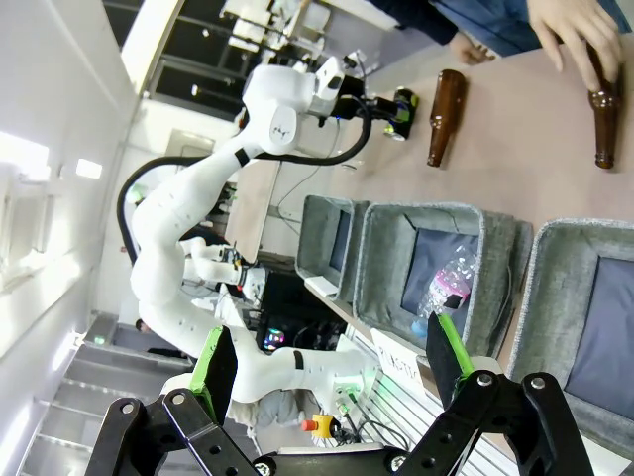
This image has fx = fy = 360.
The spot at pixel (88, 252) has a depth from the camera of 166.0 in.
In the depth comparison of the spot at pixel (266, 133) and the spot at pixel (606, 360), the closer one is the spot at pixel (606, 360).
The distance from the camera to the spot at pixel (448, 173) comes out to 24.9 in.
